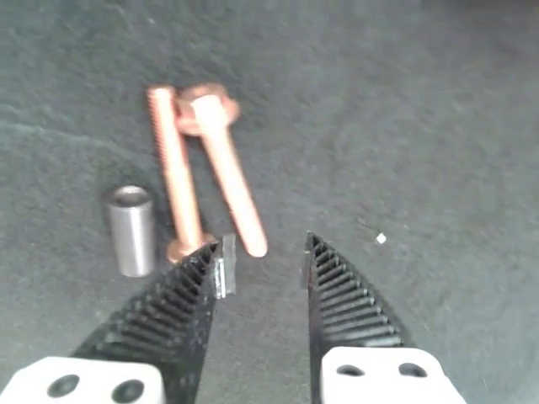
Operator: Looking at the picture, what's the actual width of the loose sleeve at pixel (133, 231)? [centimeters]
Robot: 1.8 centimeters
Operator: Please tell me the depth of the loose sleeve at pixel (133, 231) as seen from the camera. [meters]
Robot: 0.154 meters
